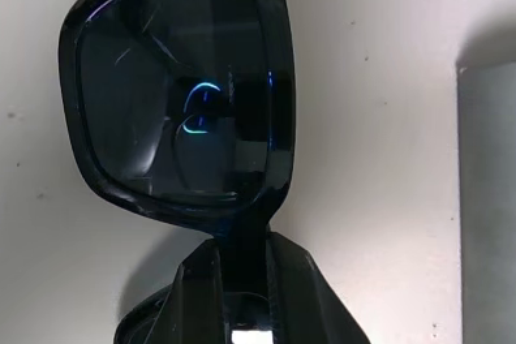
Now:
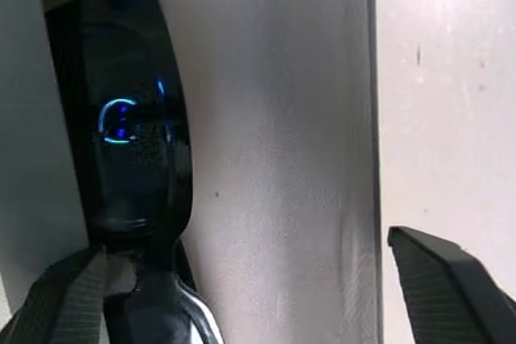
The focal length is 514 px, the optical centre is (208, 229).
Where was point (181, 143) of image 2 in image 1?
moved
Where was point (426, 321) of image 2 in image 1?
on the gripper
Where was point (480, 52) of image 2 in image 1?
out of view
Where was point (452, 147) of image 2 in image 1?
out of view
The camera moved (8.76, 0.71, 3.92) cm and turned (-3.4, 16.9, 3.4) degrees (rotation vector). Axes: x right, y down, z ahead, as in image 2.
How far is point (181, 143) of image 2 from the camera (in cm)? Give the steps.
Same point in image 1: it moved, so can't triangulate
Depth by eye ≈ 13.1 cm
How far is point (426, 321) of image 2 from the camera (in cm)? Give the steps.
Same point in image 1: it moves with the camera, so can't triangulate
Depth by eye ≈ 10.6 cm
